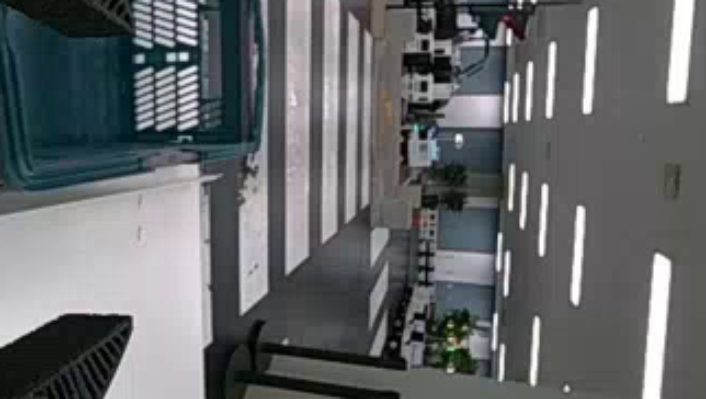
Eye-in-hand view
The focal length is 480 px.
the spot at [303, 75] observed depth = 3.47m
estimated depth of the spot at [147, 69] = 0.49m
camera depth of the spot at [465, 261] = 14.26m
